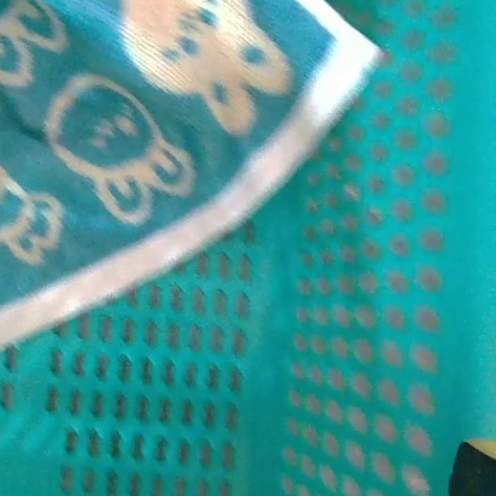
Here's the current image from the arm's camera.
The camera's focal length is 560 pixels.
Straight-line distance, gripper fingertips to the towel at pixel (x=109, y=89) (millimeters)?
157 mm
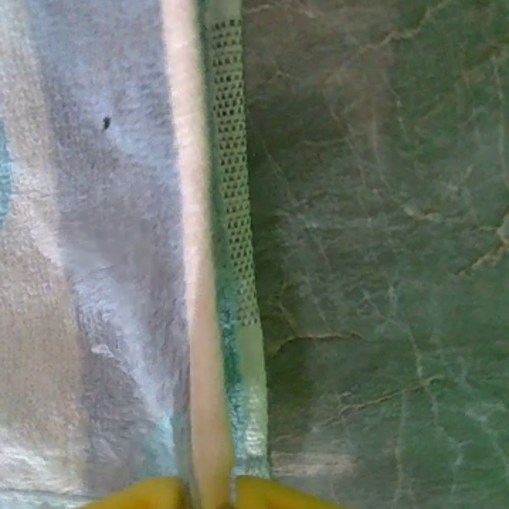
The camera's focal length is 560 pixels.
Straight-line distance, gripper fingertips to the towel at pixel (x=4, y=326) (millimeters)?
54 mm
